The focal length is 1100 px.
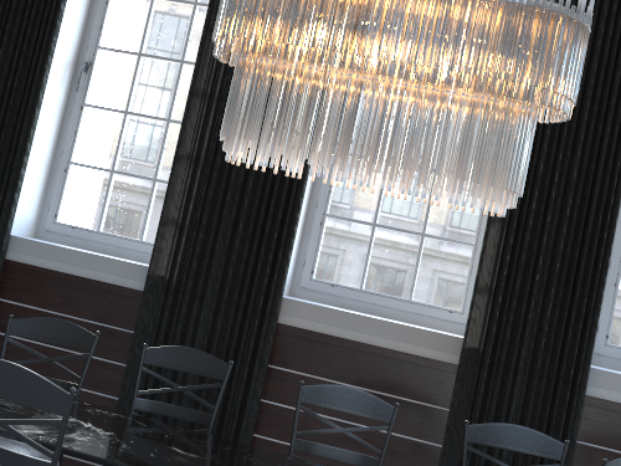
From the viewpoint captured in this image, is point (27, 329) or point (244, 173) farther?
point (244, 173)

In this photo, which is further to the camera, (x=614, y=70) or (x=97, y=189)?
(x=97, y=189)

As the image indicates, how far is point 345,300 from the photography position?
231 inches

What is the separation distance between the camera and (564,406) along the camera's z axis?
17.0 feet

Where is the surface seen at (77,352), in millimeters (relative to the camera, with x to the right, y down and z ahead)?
(-1222, 622, 5821)

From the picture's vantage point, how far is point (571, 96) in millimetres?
3516

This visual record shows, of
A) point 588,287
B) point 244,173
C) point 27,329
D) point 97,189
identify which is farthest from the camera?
point 97,189

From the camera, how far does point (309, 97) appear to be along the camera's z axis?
3618 mm

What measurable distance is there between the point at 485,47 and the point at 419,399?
2.40m

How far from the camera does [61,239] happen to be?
626 centimetres

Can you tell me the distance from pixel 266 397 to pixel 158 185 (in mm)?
1388

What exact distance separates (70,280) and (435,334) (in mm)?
1945

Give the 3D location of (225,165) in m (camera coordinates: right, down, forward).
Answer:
(-0.44, -0.35, 5.65)

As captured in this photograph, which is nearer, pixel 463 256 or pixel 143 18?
pixel 463 256

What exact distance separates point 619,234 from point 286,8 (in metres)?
2.67

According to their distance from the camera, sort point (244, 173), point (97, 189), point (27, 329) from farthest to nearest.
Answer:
1. point (97, 189)
2. point (244, 173)
3. point (27, 329)

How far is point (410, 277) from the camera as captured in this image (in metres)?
5.82

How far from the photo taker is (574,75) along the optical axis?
352 cm

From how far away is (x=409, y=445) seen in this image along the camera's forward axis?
17.7 ft

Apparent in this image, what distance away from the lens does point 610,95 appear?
17.3 ft

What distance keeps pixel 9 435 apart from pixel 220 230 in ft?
7.57

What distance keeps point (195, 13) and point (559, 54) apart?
10.4 feet

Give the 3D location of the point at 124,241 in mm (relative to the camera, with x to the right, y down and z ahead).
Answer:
(-1039, 47, 6163)
